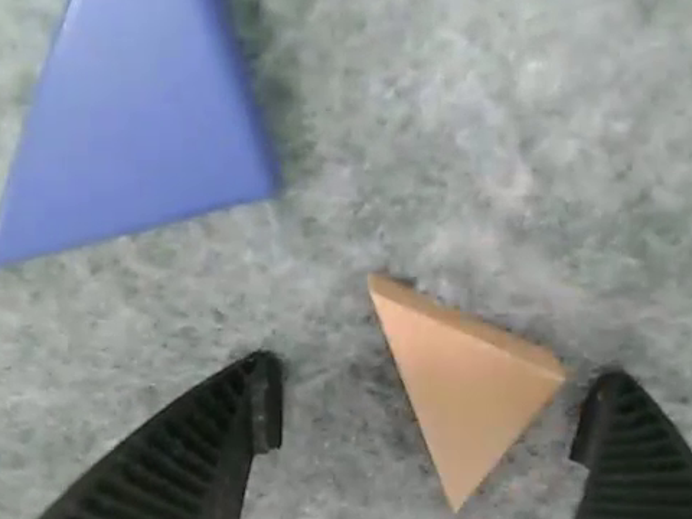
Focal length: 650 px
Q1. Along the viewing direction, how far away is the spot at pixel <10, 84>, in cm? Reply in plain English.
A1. From the lens, the spot at pixel <10, 84> is about 9.6cm away.

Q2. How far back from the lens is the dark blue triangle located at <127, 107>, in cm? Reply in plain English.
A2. From the lens, the dark blue triangle located at <127, 107> is about 8.6cm away.

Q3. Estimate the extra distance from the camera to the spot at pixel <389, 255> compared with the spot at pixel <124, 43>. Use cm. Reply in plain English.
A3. The camera's distance to the spot at pixel <389, 255> is greater than its distance to the spot at pixel <124, 43> by 2.3cm.

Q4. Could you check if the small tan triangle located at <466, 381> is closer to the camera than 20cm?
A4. Yes

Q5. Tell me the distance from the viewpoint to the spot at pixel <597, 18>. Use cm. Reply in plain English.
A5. The distance from the camera to the spot at pixel <597, 18> comes out to 8.9cm.

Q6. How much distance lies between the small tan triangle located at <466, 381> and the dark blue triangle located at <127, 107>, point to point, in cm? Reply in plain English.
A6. The dark blue triangle located at <127, 107> lies at a distance from the small tan triangle located at <466, 381> of about 6.5cm.

